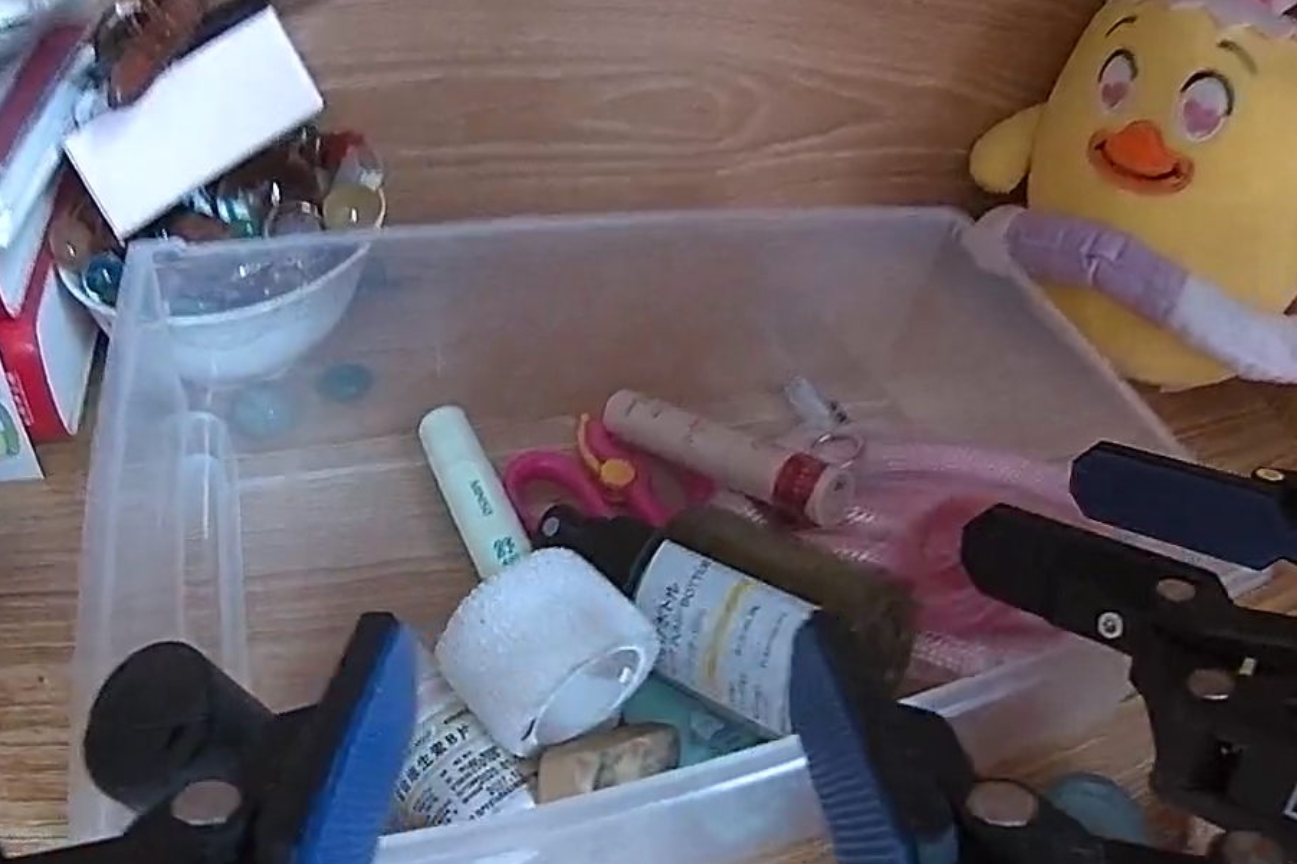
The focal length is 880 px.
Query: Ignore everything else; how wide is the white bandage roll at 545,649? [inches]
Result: approx. 1.5 in
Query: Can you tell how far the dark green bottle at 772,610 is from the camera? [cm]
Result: approx. 16.1 cm
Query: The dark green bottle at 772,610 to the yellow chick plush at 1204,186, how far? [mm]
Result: approx. 257 mm
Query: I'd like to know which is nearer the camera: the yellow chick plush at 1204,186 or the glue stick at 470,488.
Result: the glue stick
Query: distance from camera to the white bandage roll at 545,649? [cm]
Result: approx. 15.8 cm
